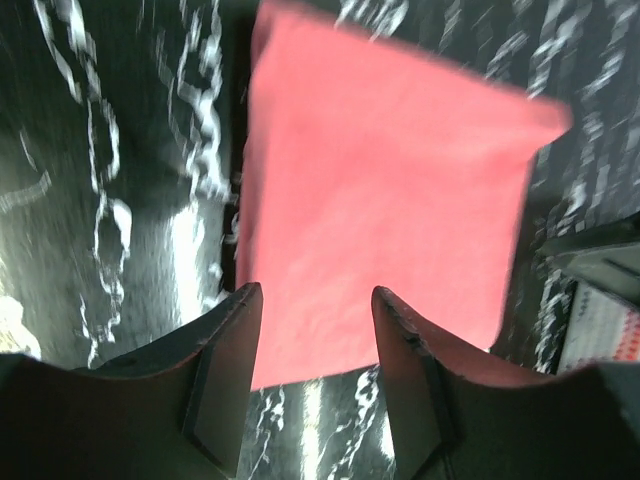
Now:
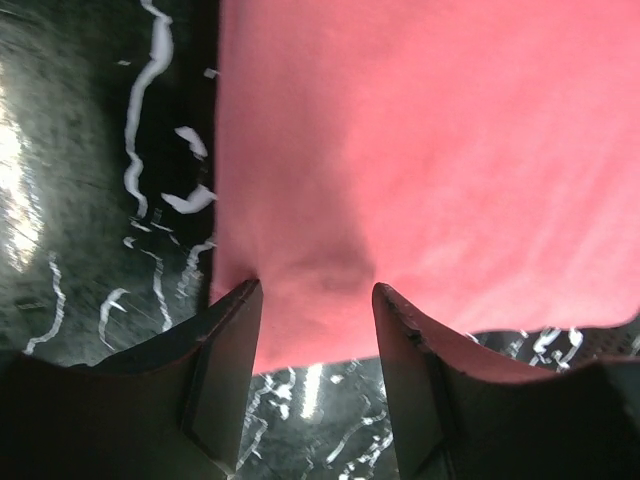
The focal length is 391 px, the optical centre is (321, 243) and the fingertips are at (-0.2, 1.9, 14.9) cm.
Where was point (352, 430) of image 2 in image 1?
[329, 436]
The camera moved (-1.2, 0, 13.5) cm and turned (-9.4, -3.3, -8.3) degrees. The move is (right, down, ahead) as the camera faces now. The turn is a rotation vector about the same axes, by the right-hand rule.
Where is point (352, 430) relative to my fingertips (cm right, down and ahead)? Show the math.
Same point in image 1: (329, 436)
Lens distortion: small
With the camera's turn undone = (329, 436) rotated by (9.4, 3.3, 8.3) degrees = (329, 363)
Parallax in y = 363 - 430 = -67 px
Pixels from centre = 363 - 243 = 120 px
Depth = (focal length * move down - pixels from centre * move ahead) / parallax = (391 * 0 - 120 * 13.5) / (-67) = (0 - 1620) / (-67) = -1620 / (-67) = 24.2 cm
Right of the camera = (x - centre x) * depth / focal length = (352 - 321) * 24.2 / 391 = 1.9 cm
Down from the camera = (y - centre y) * depth / focal length = (430 - 243) * 24.2 / 391 = 11.6 cm
From the fingertips = (right, down, depth) - fingertips = (1.9, 11.6, 24.2) - (-0.2, 1.9, 14.9) = (2.1, 9.7, 9.3) cm
Between the fingers? no
